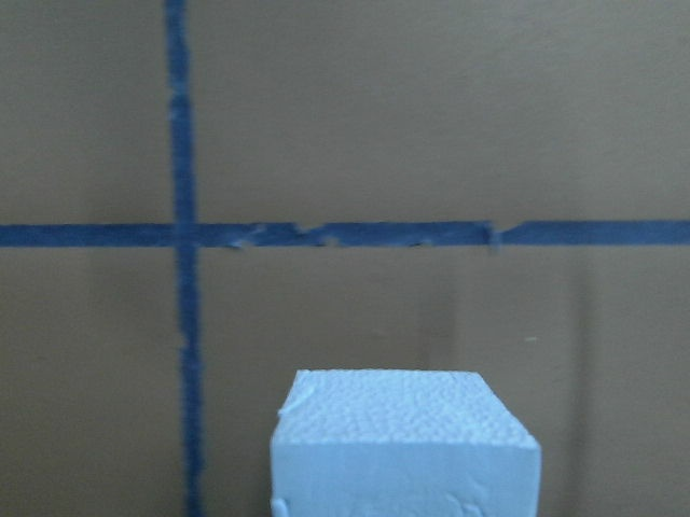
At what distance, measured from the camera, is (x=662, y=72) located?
20.2 centimetres

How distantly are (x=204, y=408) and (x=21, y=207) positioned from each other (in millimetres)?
120

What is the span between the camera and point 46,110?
0.704ft

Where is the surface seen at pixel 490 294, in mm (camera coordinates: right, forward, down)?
(60, 208, 16)

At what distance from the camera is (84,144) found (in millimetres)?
214

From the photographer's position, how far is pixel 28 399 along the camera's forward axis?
22.6 centimetres

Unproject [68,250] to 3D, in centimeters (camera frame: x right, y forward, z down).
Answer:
(-12.2, 21.9, -0.3)

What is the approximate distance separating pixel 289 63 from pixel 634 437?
0.218 metres

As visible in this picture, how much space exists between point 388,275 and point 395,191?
3.5 centimetres

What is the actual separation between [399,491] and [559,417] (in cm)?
12.6

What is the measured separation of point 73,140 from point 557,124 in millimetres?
204

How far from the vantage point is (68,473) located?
228 mm

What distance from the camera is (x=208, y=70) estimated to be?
8.24 inches

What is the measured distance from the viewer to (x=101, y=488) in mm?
228

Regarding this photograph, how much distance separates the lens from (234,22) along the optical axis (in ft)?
0.683

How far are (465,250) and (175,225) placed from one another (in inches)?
4.88

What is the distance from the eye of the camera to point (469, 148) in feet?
0.666

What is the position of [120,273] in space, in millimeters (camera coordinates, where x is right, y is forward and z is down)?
(-99, 218, 7)
